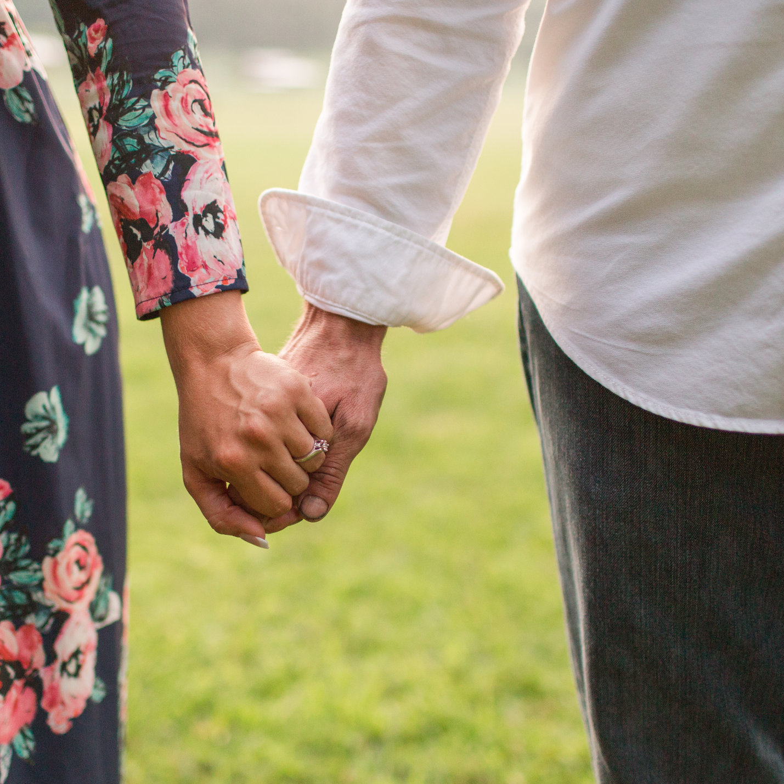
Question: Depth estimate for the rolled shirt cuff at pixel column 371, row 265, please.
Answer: 0.737 m

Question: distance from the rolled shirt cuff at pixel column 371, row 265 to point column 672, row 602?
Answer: 0.263 m

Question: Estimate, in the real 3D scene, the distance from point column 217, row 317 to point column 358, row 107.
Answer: 0.151 m

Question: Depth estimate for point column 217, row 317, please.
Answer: 0.719 m

